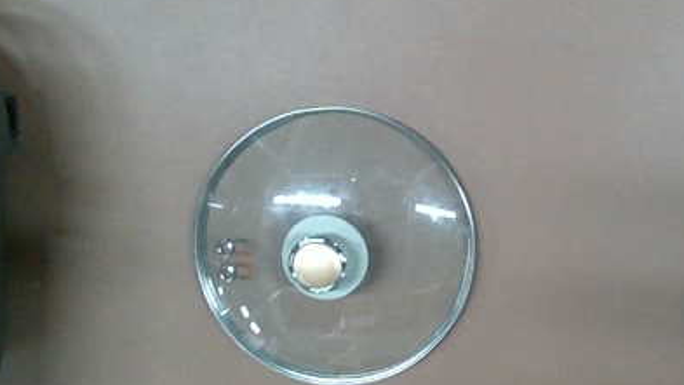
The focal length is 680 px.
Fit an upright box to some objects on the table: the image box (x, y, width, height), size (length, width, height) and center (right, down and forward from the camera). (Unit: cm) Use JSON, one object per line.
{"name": "glass pot lid", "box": [195, 106, 280, 279], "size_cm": [23.2, 23.2, 6.4], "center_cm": [-1.1, 5.2, 54.9]}

